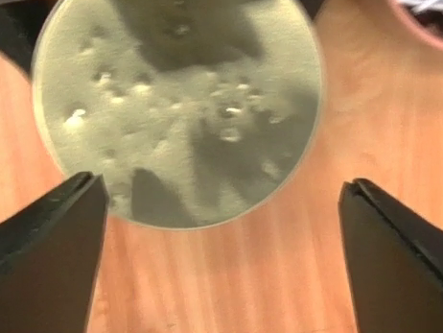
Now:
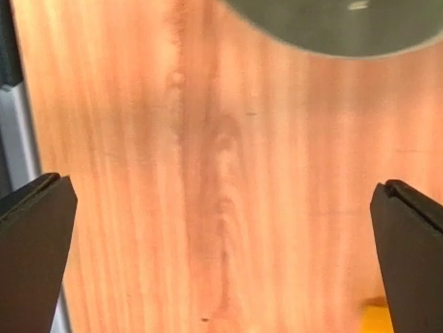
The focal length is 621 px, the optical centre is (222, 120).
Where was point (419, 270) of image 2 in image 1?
on the gripper
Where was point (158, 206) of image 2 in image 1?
out of view
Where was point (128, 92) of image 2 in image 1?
hidden
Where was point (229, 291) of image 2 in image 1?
out of view
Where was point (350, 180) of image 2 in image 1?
out of view
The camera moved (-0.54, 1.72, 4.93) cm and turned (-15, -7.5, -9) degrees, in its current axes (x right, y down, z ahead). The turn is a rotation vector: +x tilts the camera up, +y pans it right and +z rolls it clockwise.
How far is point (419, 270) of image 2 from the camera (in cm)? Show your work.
Same point in image 1: it moves with the camera, so can't triangulate
Depth ≈ 11.2 cm
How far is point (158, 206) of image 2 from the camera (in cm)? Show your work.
Same point in image 1: out of view, so can't triangulate
Depth ≈ 25.7 cm
